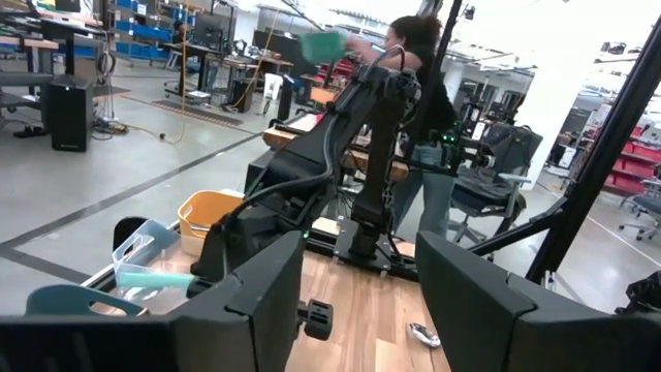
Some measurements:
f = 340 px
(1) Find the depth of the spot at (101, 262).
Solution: 1.773m.
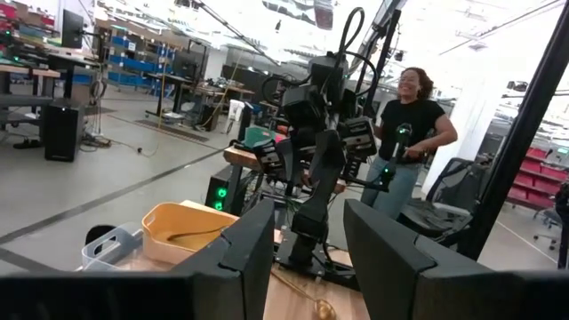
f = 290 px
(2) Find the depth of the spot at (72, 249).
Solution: 1.816m.
